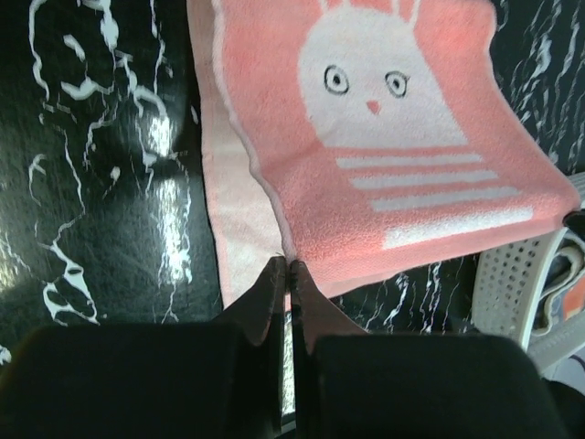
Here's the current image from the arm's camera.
the spot at pixel (388, 319) camera distance ... 391 mm
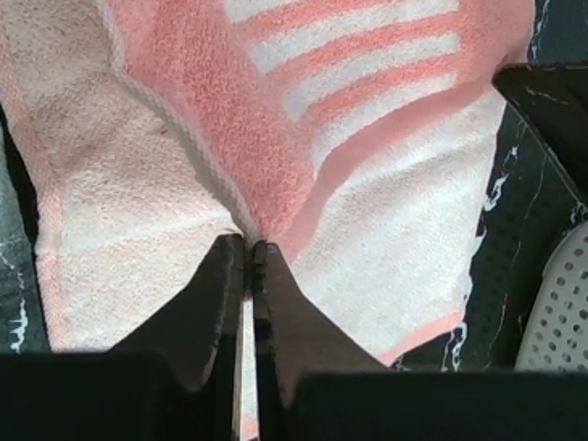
the spot at pixel (308, 279) camera distance ... 285 mm
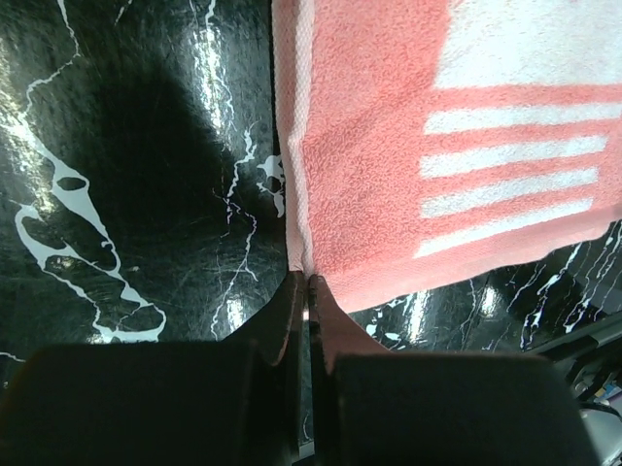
the spot at pixel (213, 214) camera distance ... 143 mm
